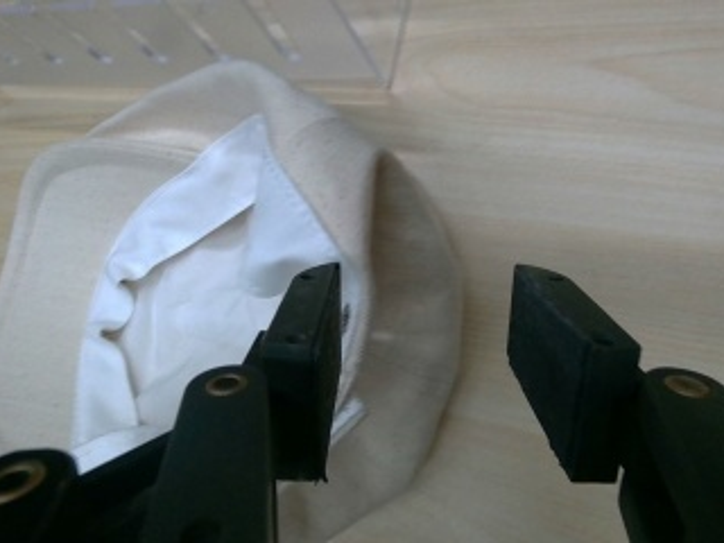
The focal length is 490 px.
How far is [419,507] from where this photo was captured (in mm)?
190

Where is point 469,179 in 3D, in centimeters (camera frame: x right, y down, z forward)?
(4.6, -3.9, 20.7)

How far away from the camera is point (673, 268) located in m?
0.172

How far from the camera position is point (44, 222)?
0.980 feet

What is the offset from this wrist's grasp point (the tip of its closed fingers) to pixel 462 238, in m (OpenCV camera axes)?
(0.028, -0.020, 0.091)

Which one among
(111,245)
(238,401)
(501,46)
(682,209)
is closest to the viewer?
(238,401)

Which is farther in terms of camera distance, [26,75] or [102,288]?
[26,75]

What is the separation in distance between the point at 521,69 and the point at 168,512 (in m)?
0.211

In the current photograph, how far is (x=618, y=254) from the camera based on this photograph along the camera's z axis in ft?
0.590

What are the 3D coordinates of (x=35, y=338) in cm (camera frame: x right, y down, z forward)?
(-18.5, 3.8, 28.6)

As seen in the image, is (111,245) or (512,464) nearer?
(512,464)

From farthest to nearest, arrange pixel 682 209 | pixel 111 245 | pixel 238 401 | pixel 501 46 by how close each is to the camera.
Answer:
pixel 111 245 > pixel 501 46 > pixel 682 209 > pixel 238 401

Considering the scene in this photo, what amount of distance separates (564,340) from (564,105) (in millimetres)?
153

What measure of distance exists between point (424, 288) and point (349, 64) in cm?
10.9

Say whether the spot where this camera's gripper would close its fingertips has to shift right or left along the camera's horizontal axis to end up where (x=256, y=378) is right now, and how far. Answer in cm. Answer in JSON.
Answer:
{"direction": "left", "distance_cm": 2.9}

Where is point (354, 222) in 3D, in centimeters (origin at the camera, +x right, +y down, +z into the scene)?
(-0.2, -1.3, 13.4)

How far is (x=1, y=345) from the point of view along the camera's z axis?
296 mm

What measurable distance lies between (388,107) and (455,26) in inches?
1.88

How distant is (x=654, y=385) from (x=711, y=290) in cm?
12.9

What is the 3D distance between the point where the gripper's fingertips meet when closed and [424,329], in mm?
65

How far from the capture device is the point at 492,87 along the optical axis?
210 mm

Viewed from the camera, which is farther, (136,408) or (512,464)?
(136,408)

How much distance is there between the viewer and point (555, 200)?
0.630 ft

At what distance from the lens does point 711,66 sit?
0.179 metres

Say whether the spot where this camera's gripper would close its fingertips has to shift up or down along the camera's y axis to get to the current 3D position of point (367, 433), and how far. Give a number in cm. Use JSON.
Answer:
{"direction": "down", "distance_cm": 4.8}

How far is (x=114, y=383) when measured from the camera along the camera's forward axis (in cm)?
24.6
